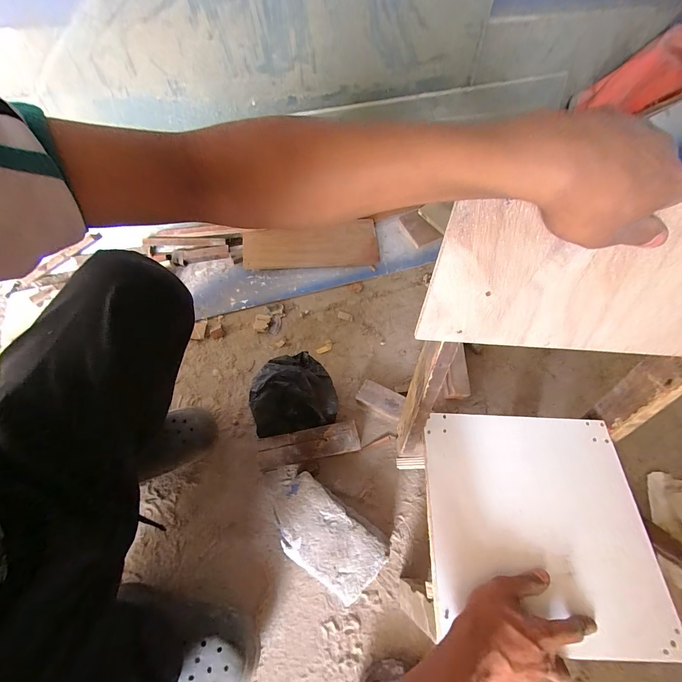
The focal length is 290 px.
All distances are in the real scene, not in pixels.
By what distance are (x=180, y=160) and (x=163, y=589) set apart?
2.142 feet

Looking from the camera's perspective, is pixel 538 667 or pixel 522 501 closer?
pixel 538 667

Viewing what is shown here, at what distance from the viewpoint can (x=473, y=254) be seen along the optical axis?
0.245m

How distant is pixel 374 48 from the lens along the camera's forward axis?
72.3 centimetres

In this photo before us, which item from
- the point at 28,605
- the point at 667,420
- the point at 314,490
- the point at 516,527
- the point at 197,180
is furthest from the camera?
the point at 667,420

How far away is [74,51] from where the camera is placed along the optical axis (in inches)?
22.28

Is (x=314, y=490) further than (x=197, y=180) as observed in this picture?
Yes

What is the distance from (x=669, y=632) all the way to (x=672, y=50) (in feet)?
5.196

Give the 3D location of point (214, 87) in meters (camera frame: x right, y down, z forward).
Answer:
(-0.303, -0.605, 0.696)

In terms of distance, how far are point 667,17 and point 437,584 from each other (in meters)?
1.880

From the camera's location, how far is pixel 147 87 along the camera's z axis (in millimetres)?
638

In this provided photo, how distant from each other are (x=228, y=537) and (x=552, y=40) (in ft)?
5.337

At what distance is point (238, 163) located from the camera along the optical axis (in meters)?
0.199

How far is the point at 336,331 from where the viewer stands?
0.760m

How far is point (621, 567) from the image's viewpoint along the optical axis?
1.224ft

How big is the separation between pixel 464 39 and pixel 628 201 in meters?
1.064

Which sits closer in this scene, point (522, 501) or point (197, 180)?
point (197, 180)

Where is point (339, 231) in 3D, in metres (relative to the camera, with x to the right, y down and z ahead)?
(-0.004, -0.315, 0.838)

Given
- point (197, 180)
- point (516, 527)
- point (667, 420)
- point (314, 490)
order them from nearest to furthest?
point (197, 180)
point (516, 527)
point (314, 490)
point (667, 420)

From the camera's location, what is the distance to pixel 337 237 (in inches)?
33.20

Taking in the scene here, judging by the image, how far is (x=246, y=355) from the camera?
70.9 cm

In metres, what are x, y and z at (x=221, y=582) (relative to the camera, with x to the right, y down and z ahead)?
(-0.211, 0.425, 0.513)

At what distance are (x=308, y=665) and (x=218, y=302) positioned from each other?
748 mm
